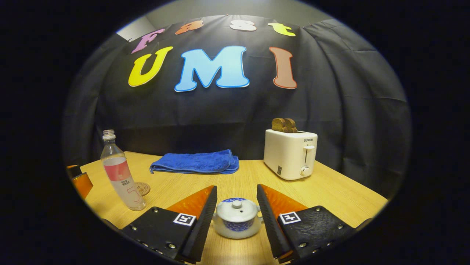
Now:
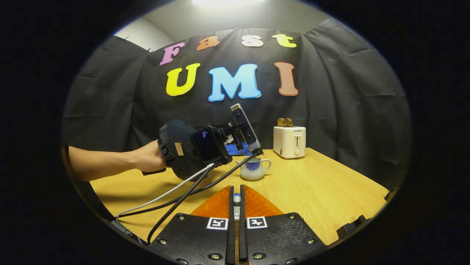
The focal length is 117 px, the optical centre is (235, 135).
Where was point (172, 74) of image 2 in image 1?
[139, 61]
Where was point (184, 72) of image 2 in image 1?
[152, 58]
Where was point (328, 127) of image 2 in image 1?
[332, 131]
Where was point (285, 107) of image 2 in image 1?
[280, 103]
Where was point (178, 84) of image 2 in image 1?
[142, 72]
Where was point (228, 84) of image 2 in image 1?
[204, 69]
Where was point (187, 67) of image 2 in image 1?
[157, 52]
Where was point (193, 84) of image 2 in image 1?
[159, 71]
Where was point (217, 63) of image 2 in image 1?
[195, 45]
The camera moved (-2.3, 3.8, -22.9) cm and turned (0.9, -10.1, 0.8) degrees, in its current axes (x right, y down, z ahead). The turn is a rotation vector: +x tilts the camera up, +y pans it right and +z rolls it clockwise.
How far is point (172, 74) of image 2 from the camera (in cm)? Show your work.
Same point in image 1: (139, 61)
Lens distortion: too large to triangulate
Depth by eye ≈ 74.3 cm
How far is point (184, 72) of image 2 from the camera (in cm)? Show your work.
Same point in image 1: (152, 58)
Lens distortion: too large to triangulate
Depth by eye ≈ 73.6 cm
